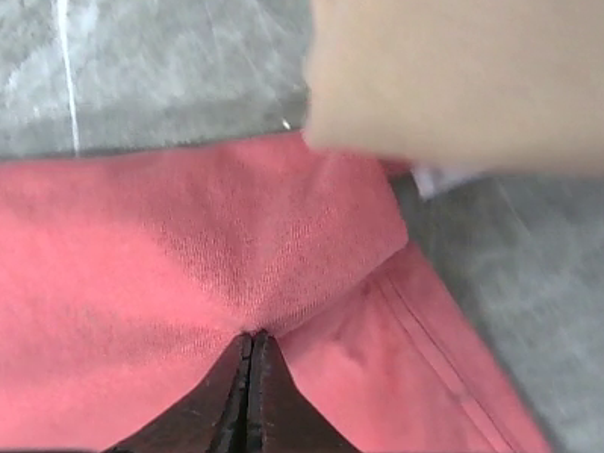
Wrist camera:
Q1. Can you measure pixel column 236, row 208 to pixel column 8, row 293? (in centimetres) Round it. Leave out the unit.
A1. 9

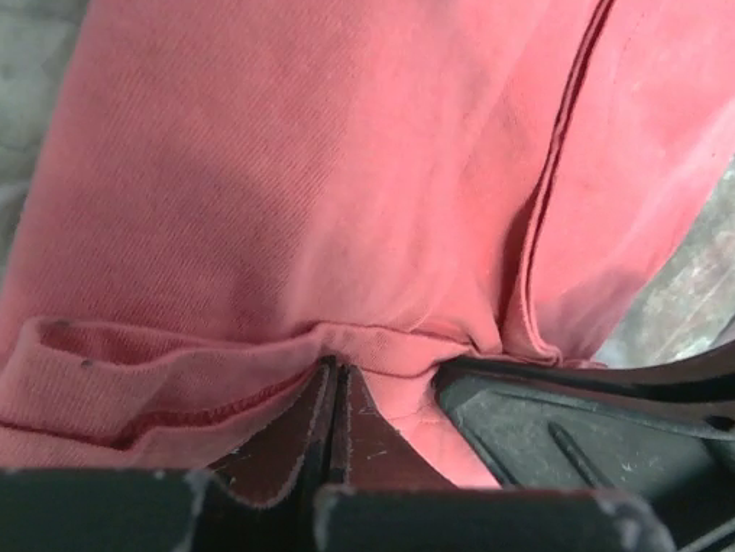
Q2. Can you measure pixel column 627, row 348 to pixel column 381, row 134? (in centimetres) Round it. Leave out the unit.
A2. 27

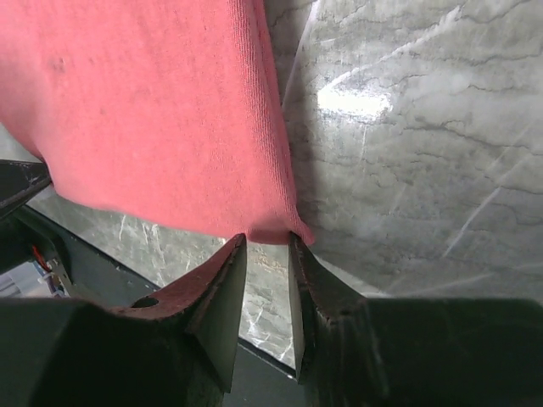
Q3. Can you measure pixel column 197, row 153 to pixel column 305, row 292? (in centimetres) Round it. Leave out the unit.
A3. 9

